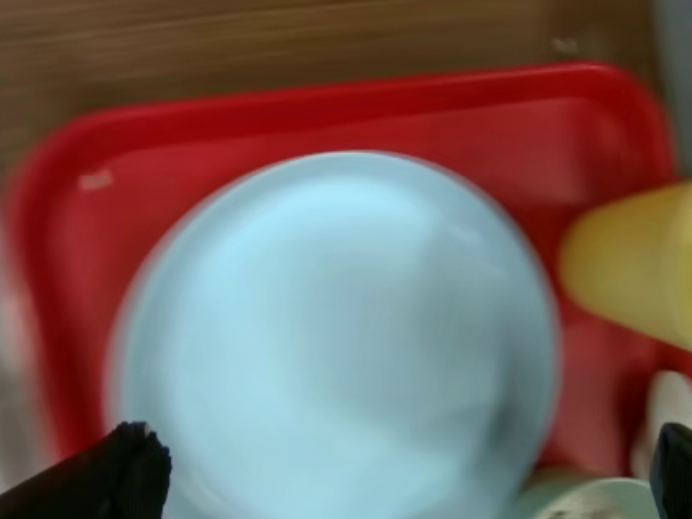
Which is nearer to the camera, would you say: the surface at column 71, row 439 or the surface at column 449, row 17?
The surface at column 71, row 439

Please tell me whether the surface at column 281, row 86 or the surface at column 679, row 71 is farther from the camera.
The surface at column 679, row 71

If you measured from the camera, would the surface at column 682, row 0 or the surface at column 191, row 398 be closer?
The surface at column 191, row 398

How far is the surface at column 449, row 17 located from the surface at column 682, row 0?
5.2 inches

Please report the distance between the lens and the surface at column 69, row 169.
8.4 inches

What is the direct line distance between the surface at column 71, row 439 and the surface at column 679, row 71?
13.2 inches

